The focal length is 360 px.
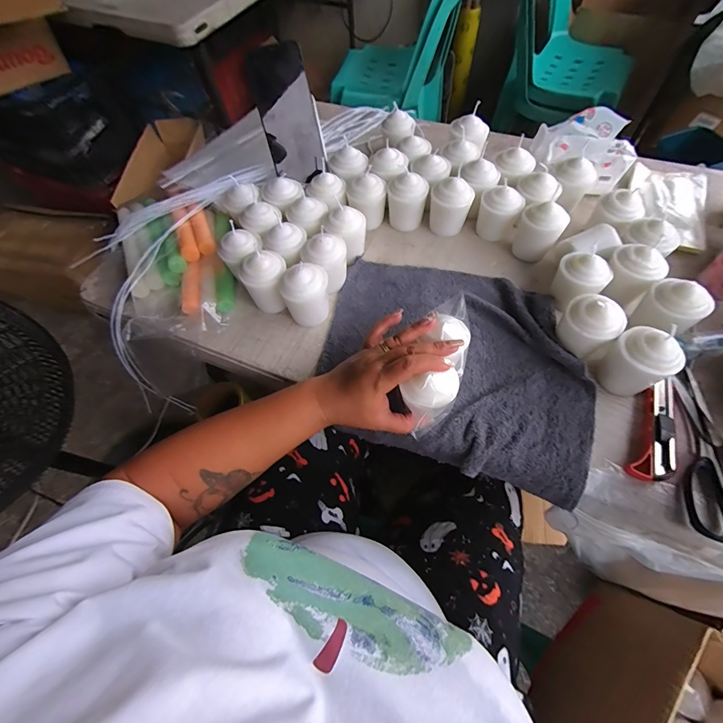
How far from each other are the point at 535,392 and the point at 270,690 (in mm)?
348

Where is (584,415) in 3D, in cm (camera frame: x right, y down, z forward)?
(23.7, 5.7, 38.2)

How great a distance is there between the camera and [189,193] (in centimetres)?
52.2

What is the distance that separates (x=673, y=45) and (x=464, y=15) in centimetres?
82.1

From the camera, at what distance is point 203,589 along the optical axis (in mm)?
219

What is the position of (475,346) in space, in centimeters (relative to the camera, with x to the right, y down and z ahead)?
(13.6, -1.8, 42.9)

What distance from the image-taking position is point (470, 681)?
0.698ft

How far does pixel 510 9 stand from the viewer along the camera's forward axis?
1.668 meters

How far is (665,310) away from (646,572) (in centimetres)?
35.4

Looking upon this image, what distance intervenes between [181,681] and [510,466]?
0.312 meters

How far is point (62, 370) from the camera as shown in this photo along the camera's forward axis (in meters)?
0.643

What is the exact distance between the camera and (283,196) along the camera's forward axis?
1.675 ft

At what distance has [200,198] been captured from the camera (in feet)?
1.735

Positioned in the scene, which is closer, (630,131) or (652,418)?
(652,418)

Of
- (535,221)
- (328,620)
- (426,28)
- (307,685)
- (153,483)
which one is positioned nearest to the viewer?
(307,685)

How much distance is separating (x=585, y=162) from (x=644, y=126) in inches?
68.17

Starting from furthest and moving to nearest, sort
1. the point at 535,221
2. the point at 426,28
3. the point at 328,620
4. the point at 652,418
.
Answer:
the point at 426,28, the point at 535,221, the point at 652,418, the point at 328,620

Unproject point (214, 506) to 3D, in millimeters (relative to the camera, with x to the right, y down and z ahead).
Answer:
(-146, 143, 355)

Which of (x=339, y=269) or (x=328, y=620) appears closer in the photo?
(x=328, y=620)

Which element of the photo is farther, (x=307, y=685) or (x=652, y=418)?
(x=652, y=418)

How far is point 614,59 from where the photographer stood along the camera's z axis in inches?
50.35

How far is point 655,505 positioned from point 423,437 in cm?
22.3

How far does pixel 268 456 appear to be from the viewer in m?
0.366
